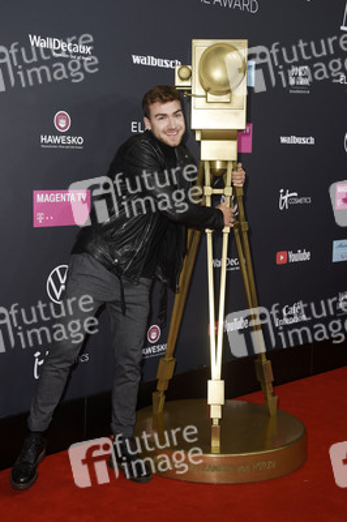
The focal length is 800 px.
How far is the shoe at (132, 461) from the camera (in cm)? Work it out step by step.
Edges: (114, 436), (143, 482)
Actual size parallel to the image plane ≈ 24.1 cm
Size in the image = √((143 − 114)² + (482 − 436)²) = 54 px
Distance = focal length × actual size / size in the image = 800 × 24.1 / 54 = 357.0 cm
